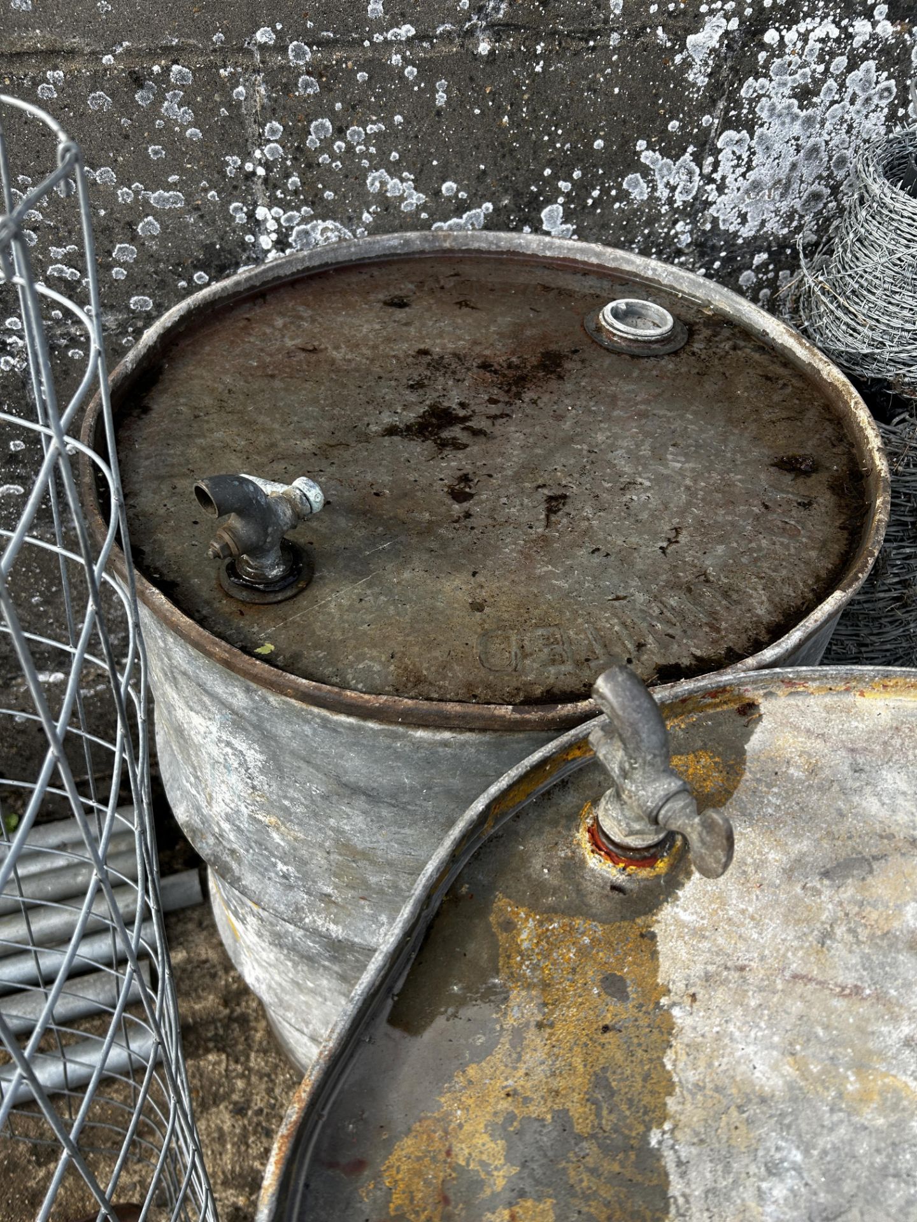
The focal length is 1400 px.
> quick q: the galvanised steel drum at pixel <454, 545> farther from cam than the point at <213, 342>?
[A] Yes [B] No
B
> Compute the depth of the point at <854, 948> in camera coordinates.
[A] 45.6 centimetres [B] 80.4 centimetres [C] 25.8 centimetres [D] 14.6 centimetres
B
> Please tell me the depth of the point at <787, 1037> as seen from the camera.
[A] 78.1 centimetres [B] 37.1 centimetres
A
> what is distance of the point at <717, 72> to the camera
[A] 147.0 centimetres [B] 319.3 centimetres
A
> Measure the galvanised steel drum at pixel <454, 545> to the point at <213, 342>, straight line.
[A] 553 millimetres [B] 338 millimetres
B
